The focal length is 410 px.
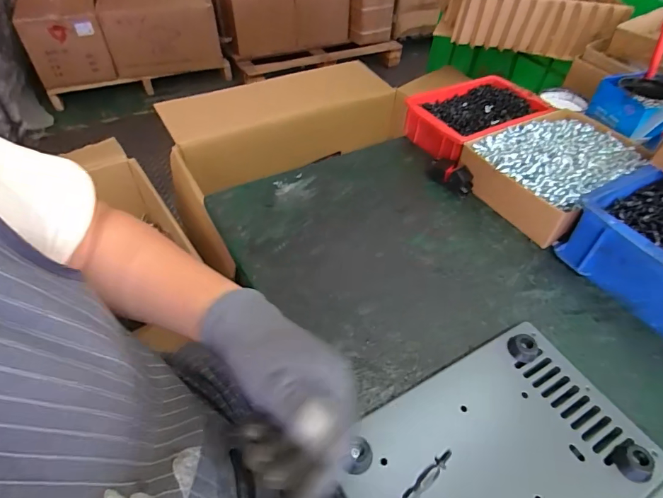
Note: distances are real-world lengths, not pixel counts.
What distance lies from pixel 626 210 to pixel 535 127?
18.3 cm

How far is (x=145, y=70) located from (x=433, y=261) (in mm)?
2146

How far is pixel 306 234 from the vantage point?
0.479 m

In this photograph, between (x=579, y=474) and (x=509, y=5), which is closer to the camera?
(x=579, y=474)

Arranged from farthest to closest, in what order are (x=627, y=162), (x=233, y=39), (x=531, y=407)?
(x=233, y=39) > (x=627, y=162) > (x=531, y=407)

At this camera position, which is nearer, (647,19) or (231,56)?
(647,19)

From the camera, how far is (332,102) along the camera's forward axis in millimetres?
929

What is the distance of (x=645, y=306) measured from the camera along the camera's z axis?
403mm

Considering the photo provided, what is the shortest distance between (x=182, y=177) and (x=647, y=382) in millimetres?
744

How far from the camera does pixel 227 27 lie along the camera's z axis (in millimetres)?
2242

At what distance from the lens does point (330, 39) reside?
2.420 m

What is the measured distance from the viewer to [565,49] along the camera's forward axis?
817mm

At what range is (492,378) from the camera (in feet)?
1.158

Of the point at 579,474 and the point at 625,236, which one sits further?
the point at 625,236

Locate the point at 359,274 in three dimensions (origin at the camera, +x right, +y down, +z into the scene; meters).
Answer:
(0.031, 0.028, 0.442)

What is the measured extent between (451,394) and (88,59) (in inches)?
88.80

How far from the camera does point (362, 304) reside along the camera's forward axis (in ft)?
1.367

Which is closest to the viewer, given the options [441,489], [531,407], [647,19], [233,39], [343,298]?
[441,489]

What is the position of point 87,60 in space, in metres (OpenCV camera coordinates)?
(-1.157, -0.893, 1.924)

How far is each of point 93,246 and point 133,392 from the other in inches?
5.21

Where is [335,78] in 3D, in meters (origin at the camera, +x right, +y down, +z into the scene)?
(0.009, -0.421, 0.999)

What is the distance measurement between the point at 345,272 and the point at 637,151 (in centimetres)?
43.2

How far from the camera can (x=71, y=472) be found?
0.680 ft
